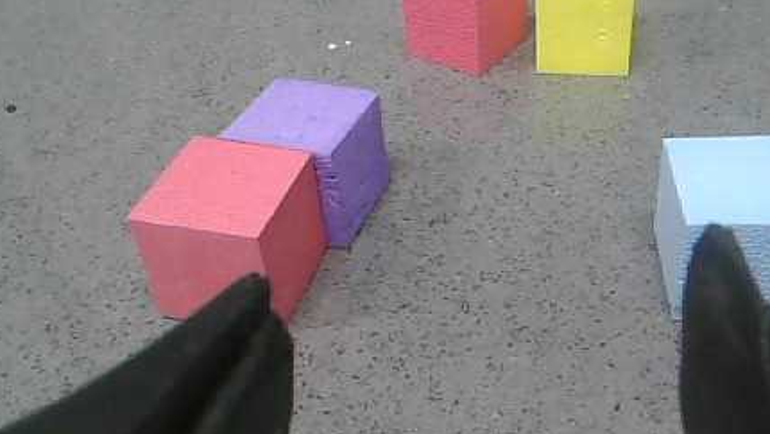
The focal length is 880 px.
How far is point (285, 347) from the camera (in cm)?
10.9
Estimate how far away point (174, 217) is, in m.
0.374
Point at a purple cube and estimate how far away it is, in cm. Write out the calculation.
Position in the image: (326, 121)
Edges: (270, 86), (379, 195)
Size in the image = √((379 - 270)² + (195 - 86)²) = 154 px
True size ≈ 8.0 cm
Depth = focal length × true size / size in the image = 880 × 8.0 / 154 = 45.7 cm
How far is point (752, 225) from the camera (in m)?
0.365
